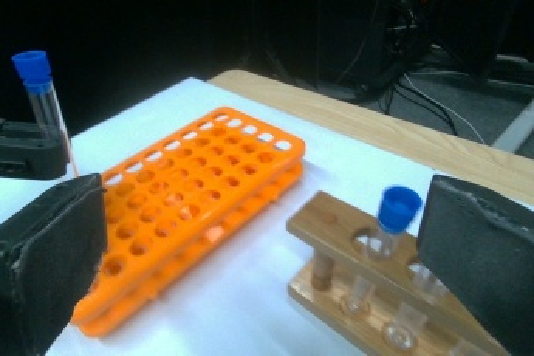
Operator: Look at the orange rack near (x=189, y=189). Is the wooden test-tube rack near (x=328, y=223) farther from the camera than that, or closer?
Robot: Closer
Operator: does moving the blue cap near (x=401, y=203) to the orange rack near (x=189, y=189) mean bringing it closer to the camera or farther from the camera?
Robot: Farther
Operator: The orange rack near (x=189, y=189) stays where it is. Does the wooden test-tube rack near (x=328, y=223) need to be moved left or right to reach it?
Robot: Left
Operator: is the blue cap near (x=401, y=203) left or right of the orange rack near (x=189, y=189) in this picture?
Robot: Right
